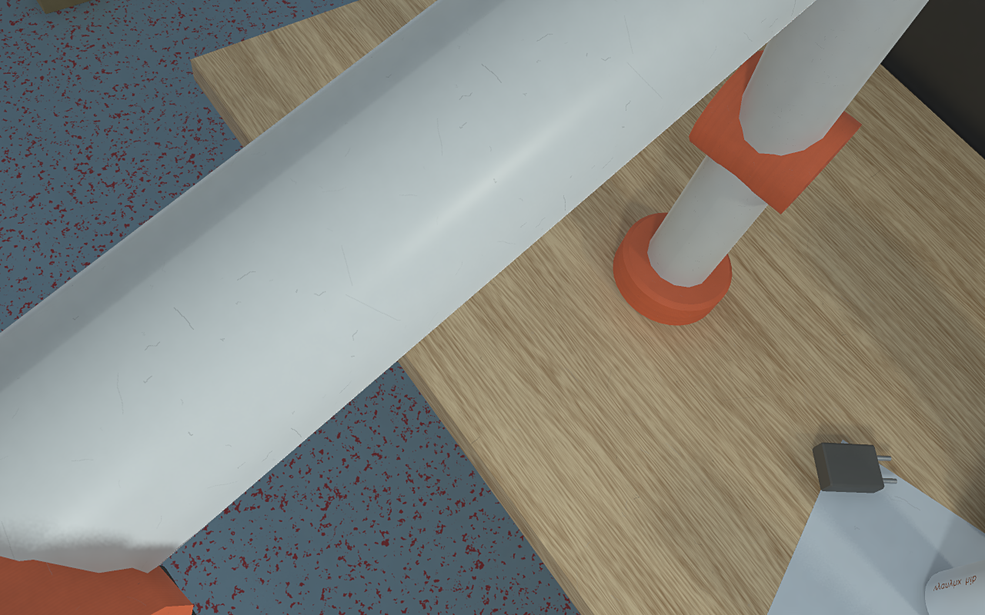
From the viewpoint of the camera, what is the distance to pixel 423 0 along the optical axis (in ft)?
2.682

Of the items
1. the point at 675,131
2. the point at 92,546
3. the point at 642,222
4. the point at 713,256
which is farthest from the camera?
the point at 675,131

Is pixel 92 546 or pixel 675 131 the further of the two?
pixel 675 131

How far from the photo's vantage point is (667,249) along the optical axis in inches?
25.25

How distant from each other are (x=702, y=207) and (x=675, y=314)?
0.112 metres

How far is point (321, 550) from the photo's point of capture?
116.1 cm

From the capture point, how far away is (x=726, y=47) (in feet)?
0.594

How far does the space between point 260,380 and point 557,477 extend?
0.476m

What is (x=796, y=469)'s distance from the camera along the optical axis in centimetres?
64.4

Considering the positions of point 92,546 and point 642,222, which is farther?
point 642,222

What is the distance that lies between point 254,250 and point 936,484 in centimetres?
67.6

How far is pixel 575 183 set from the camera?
0.175m

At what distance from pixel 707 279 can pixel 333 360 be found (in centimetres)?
55.9

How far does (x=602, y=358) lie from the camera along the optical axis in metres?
0.659

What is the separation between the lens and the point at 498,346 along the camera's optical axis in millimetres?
646

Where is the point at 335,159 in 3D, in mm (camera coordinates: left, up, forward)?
(30, 29, 154)

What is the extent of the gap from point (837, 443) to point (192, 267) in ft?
1.991

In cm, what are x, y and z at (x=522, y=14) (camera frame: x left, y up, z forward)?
(-0.6, 6.0, 16.3)

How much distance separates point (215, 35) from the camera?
157.8 cm

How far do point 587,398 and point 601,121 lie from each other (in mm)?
486

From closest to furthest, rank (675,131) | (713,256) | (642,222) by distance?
(713,256) → (642,222) → (675,131)

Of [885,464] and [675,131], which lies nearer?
[885,464]

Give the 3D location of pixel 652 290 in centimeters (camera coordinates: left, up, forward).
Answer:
(-13.2, 1.4, 65.8)
